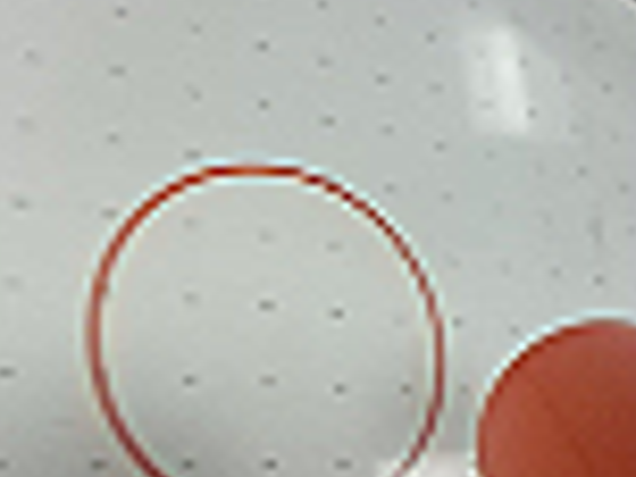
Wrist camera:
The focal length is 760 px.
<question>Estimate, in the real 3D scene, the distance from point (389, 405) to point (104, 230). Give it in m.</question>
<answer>0.110 metres.</answer>
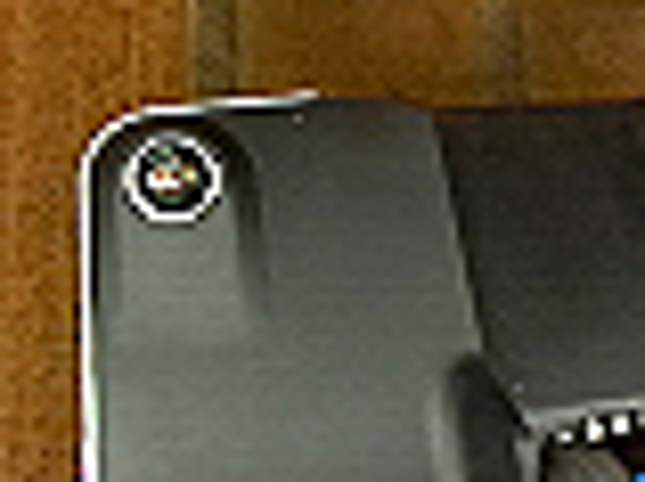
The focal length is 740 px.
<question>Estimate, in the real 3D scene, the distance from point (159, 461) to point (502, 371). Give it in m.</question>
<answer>0.209 metres.</answer>
